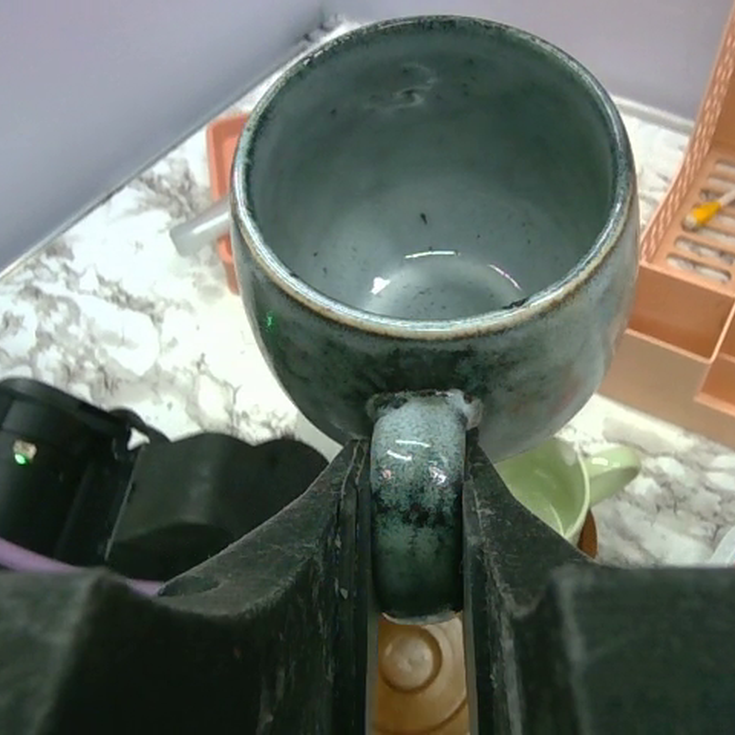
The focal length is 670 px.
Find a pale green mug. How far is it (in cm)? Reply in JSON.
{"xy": [559, 478], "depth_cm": 40.2}
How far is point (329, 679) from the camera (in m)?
0.077
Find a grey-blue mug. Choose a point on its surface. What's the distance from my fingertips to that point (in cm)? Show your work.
Where the fingertips would meet: at (419, 456), depth ≈ 14.9 cm
Grey-blue mug: at (437, 198), depth ≈ 17.9 cm
Ahead = object depth - fingertip depth = 17.9 - 14.9 = 3.0 cm
Right of the fingertips ≈ 0.4 cm
Down from the fingertips ≈ -6.5 cm
Straight-line distance = √(ahead² + right² + down²) = √(3.0² + 0.4² + (-6.5)²) = 7.2 cm
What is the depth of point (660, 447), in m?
0.499
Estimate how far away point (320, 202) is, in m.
0.162
